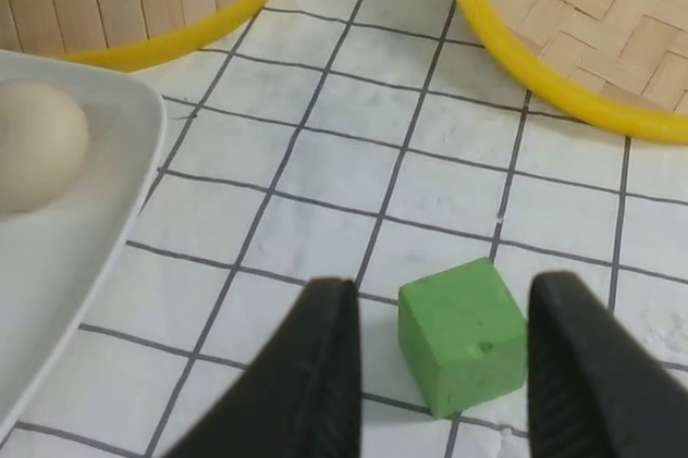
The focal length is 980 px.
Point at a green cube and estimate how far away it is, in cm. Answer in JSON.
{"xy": [461, 326], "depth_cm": 32.5}
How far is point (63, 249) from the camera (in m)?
0.379
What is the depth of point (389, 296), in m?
0.374
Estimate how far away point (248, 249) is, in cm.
38.9
